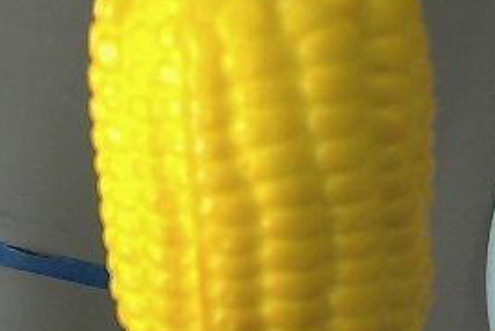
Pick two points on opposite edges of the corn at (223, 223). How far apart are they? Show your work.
Actual span ≈ 4.8 cm
Edges: (103, 223), (426, 223)
Apparent span = 426 − 103 = 323 px
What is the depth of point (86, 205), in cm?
34.3
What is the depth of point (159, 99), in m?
0.115
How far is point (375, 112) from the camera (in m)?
0.113
